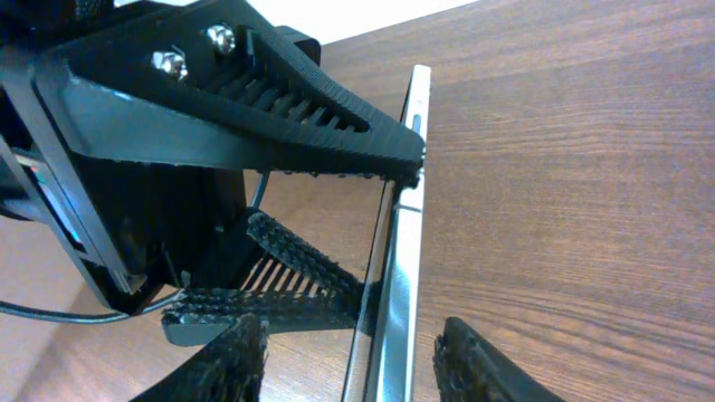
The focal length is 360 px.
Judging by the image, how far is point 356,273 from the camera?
1.230 ft

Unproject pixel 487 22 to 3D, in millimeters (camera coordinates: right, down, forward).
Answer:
(169, -225, 456)

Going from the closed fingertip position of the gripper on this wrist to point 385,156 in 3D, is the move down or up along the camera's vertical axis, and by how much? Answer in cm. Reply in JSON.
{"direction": "up", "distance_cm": 4.5}

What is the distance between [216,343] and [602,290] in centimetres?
27.6

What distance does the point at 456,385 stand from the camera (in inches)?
3.25

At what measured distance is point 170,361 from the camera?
1.505ft

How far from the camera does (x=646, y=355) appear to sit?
227mm

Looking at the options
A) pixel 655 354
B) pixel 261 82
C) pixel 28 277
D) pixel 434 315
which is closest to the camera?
pixel 261 82

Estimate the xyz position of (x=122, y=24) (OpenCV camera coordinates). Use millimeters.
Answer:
(-52, -39, 80)

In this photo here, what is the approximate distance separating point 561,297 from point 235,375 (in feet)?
0.867

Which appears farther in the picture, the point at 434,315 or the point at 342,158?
the point at 434,315

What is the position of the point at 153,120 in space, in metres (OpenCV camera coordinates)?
(-0.041, -0.017, 0.074)

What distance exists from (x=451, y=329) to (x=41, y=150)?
0.103 meters

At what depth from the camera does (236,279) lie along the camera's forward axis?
0.150m

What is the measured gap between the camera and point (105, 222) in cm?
9.6

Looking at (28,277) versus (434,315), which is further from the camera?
(28,277)

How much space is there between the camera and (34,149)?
0.085 metres

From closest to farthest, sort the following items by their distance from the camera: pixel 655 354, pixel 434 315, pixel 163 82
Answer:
pixel 163 82
pixel 655 354
pixel 434 315

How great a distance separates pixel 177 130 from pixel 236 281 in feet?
0.290

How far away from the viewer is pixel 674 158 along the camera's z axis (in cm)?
27.3

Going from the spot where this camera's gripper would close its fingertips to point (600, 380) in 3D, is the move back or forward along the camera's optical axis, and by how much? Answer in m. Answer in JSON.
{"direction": "forward", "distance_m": 0.137}

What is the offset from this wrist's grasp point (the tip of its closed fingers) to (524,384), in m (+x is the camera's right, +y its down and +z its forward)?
(0.029, -0.004, -0.035)

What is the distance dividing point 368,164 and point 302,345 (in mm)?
324

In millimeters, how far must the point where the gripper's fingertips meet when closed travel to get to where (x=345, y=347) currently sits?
266

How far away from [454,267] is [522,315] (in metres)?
0.068

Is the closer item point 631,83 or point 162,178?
point 162,178

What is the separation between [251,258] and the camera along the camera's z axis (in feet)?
0.520
